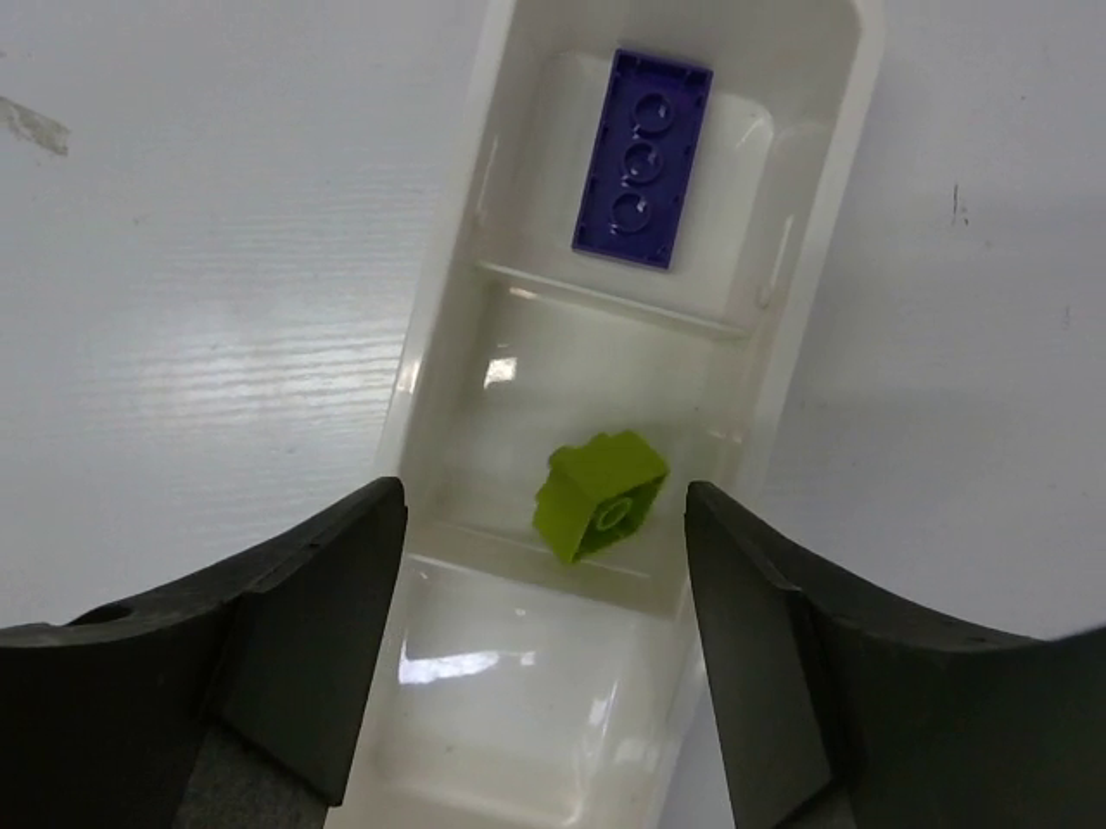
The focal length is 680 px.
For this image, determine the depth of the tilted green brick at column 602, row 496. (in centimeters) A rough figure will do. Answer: approx. 18 centimeters
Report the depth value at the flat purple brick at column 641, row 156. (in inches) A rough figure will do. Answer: approx. 9 inches
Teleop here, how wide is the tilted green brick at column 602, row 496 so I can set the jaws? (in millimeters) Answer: approx. 41 millimeters
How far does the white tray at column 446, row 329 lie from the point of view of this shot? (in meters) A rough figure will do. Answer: approx. 0.19 meters
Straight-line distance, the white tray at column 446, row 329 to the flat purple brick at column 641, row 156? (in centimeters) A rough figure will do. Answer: approx. 9 centimeters
